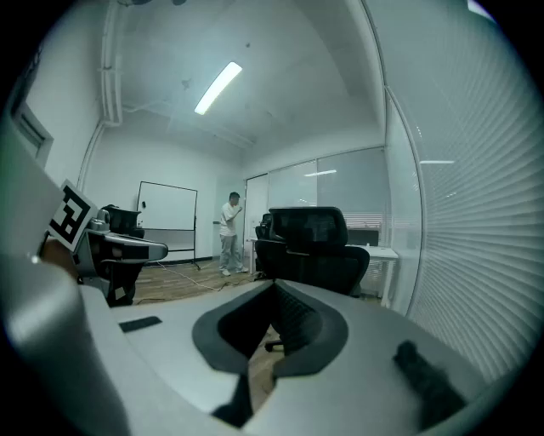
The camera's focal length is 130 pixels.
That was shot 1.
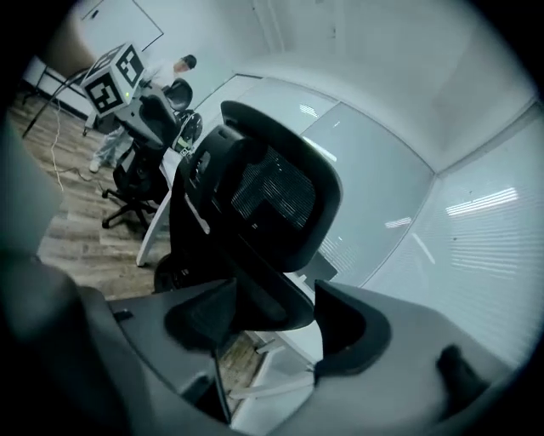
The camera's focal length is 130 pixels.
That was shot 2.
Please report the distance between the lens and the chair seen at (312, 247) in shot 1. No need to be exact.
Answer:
~0.5 m
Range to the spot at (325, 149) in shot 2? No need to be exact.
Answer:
~1.1 m
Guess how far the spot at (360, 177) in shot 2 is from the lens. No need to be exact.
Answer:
~0.9 m
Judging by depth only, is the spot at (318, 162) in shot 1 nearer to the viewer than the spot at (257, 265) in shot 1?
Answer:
yes
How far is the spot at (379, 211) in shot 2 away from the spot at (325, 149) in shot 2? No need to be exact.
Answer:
~0.7 m
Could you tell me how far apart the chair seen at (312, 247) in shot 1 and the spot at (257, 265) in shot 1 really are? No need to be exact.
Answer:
~2.6 m
